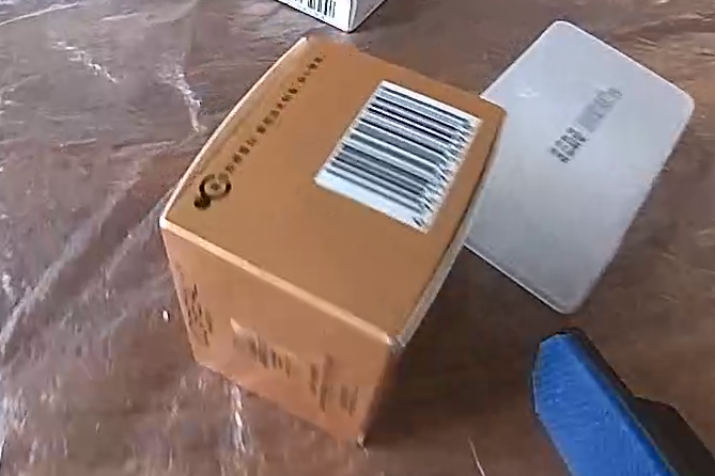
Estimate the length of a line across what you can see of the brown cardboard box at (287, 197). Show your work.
Physical span ≈ 4.9 cm
Edge pixels: (199, 151), (444, 280)
Span in pixels = sqrt((444 - 199)^2 + (280 - 151)^2) = 277 px
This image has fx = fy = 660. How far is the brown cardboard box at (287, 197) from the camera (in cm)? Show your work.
Depth = focal length * physical span / span in pixels = 660 * 4.9 / 277 = 11.7 cm
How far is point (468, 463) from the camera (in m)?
0.132
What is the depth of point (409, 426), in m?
0.139
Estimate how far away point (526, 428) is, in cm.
13.6
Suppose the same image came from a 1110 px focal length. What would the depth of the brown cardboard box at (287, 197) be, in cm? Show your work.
Depth = focal length * physical span / span in pixels = 1110 * 4.9 / 277 = 19.6 cm
